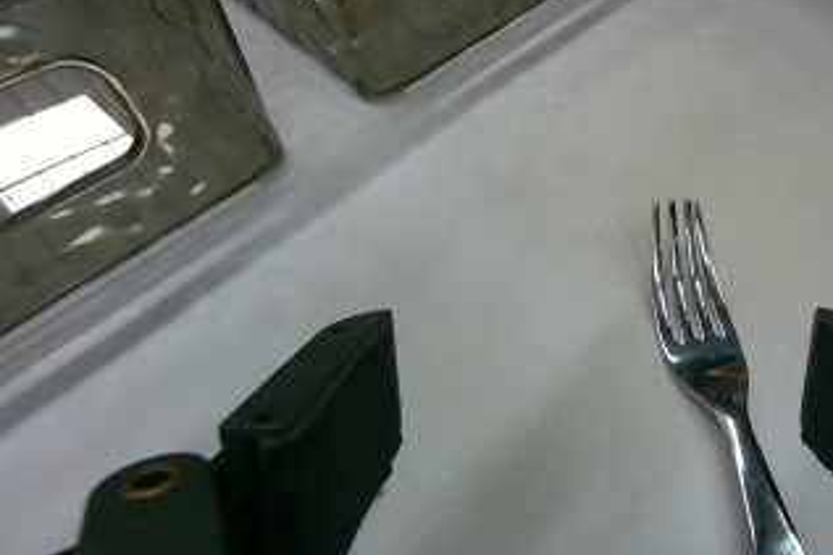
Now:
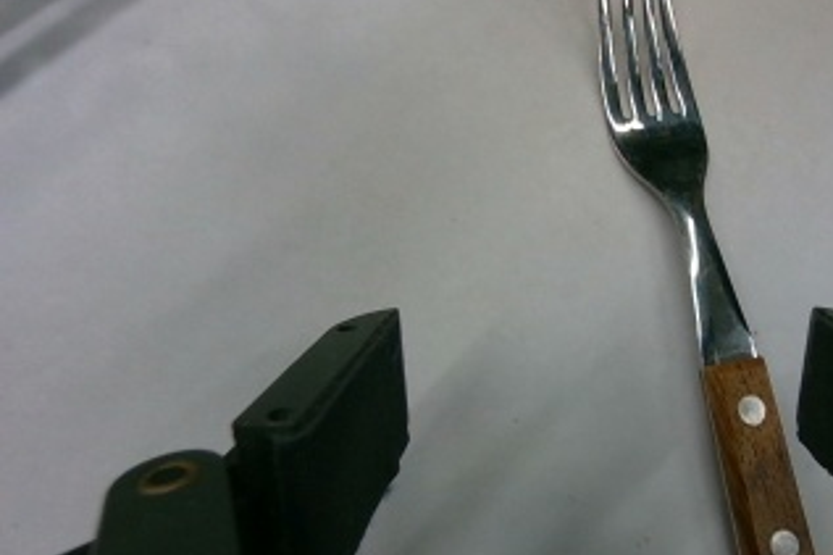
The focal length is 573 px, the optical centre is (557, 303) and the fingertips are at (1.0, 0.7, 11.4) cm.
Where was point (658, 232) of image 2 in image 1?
[710, 442]
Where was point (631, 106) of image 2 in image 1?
[680, 330]
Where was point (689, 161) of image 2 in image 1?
[733, 379]
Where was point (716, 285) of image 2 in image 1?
[766, 495]
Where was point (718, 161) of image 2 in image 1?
[756, 377]
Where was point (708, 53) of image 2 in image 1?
[739, 284]
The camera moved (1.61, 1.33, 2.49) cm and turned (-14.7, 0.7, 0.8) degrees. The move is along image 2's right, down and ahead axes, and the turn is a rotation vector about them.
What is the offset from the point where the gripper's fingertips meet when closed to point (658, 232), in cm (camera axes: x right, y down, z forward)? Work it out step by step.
Match in image 1: (710, 442)
Lens distortion: small
Without the rotation = (710, 442) rotated by (14.7, -0.7, -0.8) degrees = (699, 290)
Disparity in y = 290 - 232 = 58 px
Pixels from centre = 290 - 303 = -13 px
Depth = (focal length * move down - pixels from centre * move ahead) / disparity = (573 * 1.33 - (-13) * 2.49) / 58 = (762.09 - (-32.37)) / 58 = 794.46 / 58 = 13.7 cm
Right of the camera = (x - centre x) * depth / focal length = (658 - 557) * 13.7 / 573 = 2.4 cm
Down from the camera = (y - centre y) * depth / focal length = (232 - 303) * 13.7 / 573 = -1.7 cm
Offset = (right, down, depth) - fingertips = (2.4, -1.7, 13.7) - (1.0, 0.7, 11.4) = (1.4, -2.4, 2.3) cm
Would closing now pinch that exact spot? no
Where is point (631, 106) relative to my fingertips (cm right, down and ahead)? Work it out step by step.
Match in image 1: (680, 330)
Lens distortion: small
Without the rotation = (680, 330) rotated by (14.7, -0.7, -0.8) degrees = (675, 180)
Disparity in y = 180 - 106 = 74 px
Pixels from centre = 180 - 303 = -123 px
Depth = (focal length * move down - pixels from centre * move ahead) / disparity = (573 * 1.33 - (-123) * 2.49) / 74 = (762.09 - (-306.27)) / 74 = 1068.36 / 74 = 14.4 cm
Right of the camera = (x - centre x) * depth / focal length = (631 - 557) * 14.4 / 573 = 1.9 cm
Down from the camera = (y - centre y) * depth / focal length = (106 - 303) * 14.4 / 573 = -5.0 cm
Offset = (right, down, depth) - fingertips = (1.9, -5.0, 14.4) - (1.0, 0.7, 11.4) = (0.9, -5.7, 3.0) cm
Would closing now pinch that exact spot? no
